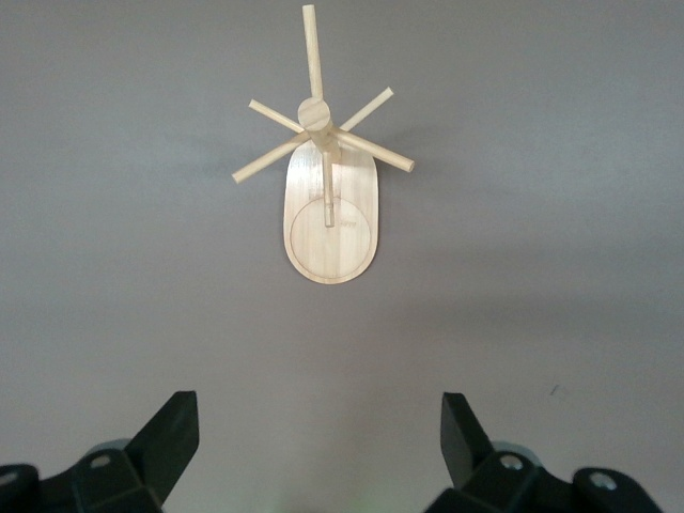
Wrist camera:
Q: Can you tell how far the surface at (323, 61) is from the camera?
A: About 58.3 cm
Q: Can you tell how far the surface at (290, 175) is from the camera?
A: About 59.4 cm
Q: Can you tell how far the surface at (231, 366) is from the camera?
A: About 64.9 cm
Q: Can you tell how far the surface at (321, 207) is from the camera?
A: About 60.1 cm
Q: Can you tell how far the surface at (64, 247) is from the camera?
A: About 62.6 cm
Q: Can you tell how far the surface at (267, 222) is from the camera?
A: About 61.7 cm
